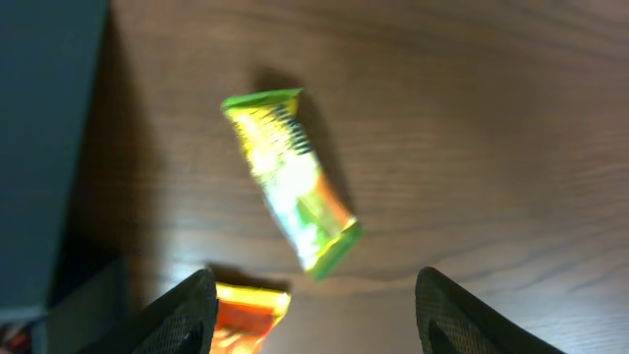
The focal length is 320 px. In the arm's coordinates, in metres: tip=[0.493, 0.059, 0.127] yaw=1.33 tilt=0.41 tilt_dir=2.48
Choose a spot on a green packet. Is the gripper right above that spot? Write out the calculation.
Green packet: pixel (291, 177)
Spot straight below the gripper: (278, 213)
Offset right in the image ~ 0.004 m
Offset up in the image ~ 0.028 m
Image right, in the arm's axes = (cos(yaw), sin(yaw)) = (cos(1.33), sin(1.33)) = (0.238, 0.971)
Image up, in the arm's axes = (-sin(yaw), cos(yaw)) = (-0.971, 0.238)
Move = offset right * image right + offset up * image up = 0.004 * (0.238, 0.971) + 0.028 * (-0.971, 0.238) = (-0.026, 0.011) m
Goal = tip + move = (0.493, 0.059) + (-0.026, 0.011) = (0.467, 0.070) m
Length of the move = sqrt((-0.026)**2 + 0.011**2) = 0.028 m
Lined up (within 0.02 m)? 0.028 >= 0.02, so no
